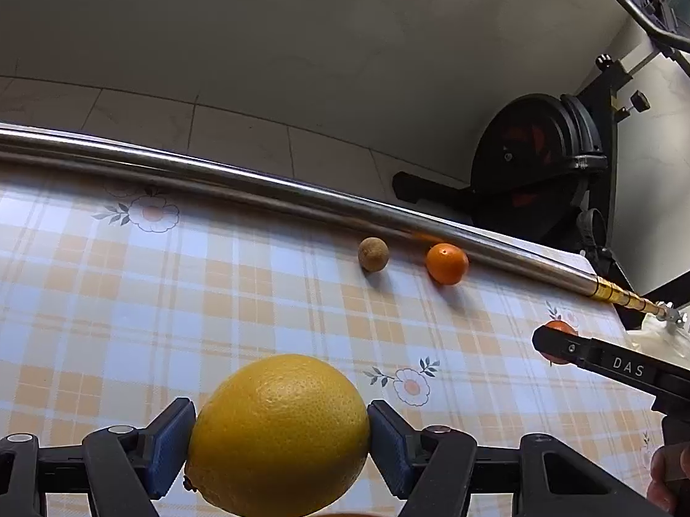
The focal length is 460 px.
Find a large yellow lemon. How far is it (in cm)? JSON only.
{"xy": [280, 437], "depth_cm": 11.2}
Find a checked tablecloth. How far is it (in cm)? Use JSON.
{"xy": [39, 312], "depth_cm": 25.7}
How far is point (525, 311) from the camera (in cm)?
42.7
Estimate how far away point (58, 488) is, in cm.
8.7
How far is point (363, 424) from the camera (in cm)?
12.4
